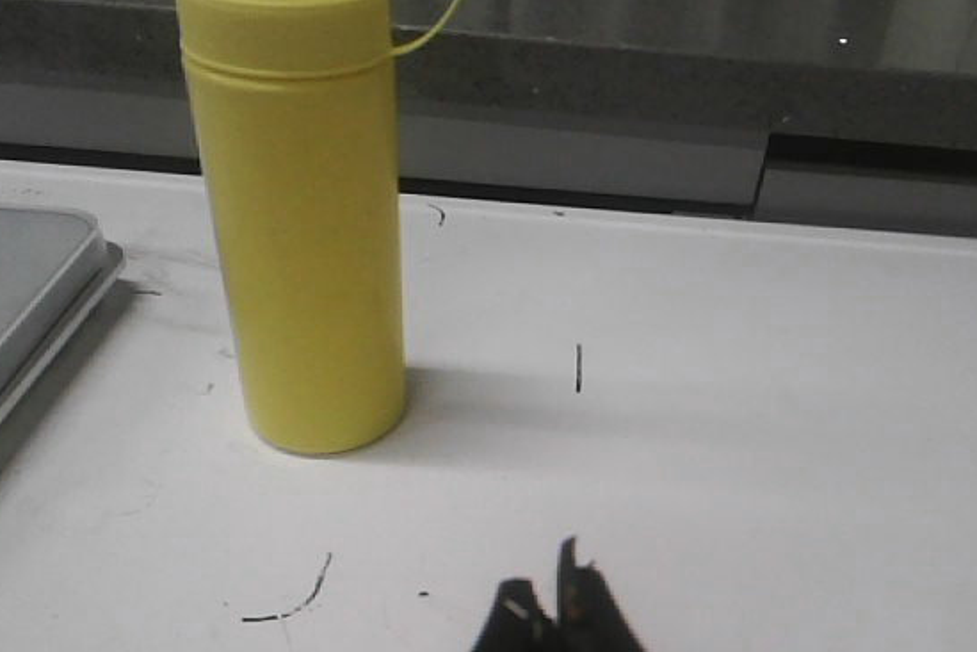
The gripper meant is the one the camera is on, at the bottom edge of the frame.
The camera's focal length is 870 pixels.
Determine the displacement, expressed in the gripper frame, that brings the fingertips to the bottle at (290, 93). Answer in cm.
7.4 centimeters to the left, 6.5 centimeters up, 16.7 centimeters forward
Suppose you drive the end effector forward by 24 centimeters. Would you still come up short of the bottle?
No
